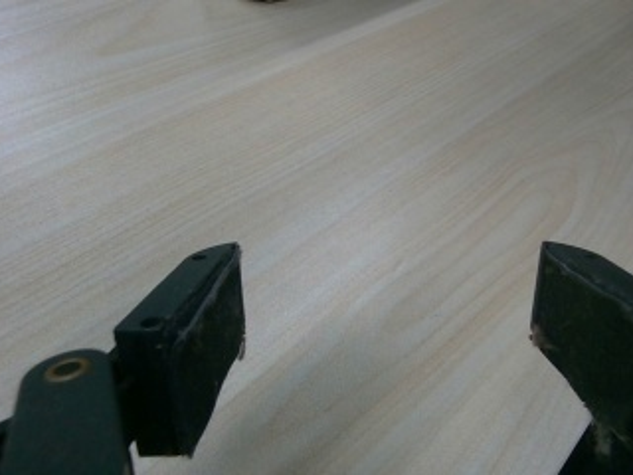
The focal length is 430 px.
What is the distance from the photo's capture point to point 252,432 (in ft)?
0.40

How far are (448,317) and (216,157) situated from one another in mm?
108

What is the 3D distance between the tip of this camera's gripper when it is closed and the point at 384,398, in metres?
0.04

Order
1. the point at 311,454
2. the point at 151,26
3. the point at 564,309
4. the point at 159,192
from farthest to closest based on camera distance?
the point at 151,26 > the point at 159,192 > the point at 311,454 > the point at 564,309

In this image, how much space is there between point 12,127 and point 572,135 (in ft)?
0.81

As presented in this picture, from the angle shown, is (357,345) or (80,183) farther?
(80,183)

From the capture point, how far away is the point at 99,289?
0.462 feet

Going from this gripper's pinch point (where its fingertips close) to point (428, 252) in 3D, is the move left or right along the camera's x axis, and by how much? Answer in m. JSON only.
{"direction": "right", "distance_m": 0.022}

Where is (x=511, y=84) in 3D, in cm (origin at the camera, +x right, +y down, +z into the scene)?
(10.7, -8.4, 22.6)

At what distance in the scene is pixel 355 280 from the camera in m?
0.15

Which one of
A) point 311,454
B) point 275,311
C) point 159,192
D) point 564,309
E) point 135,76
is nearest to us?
point 564,309

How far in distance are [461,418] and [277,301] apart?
0.226ft

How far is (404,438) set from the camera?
4.89 inches

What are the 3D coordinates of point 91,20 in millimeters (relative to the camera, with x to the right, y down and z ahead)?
(-106, -103, 213)

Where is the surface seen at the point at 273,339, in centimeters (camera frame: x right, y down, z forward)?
(-1.3, 3.2, 13.7)

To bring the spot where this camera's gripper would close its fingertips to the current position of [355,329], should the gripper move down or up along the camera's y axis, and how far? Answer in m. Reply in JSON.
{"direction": "down", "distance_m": 0.023}

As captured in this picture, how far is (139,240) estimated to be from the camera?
15.2 centimetres

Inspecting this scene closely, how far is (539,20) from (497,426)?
10.32 inches

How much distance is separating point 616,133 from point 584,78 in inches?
1.81

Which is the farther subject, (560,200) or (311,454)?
(560,200)

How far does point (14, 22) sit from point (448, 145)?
203 millimetres

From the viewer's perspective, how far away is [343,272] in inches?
6.01

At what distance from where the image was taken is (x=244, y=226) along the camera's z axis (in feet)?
0.52

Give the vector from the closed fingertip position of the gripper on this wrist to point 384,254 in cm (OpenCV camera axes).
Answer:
(0.5, -0.1, 4.6)

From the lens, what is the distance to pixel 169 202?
0.529 ft

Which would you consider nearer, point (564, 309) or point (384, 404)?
point (564, 309)

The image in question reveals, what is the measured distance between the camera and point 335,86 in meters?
0.21
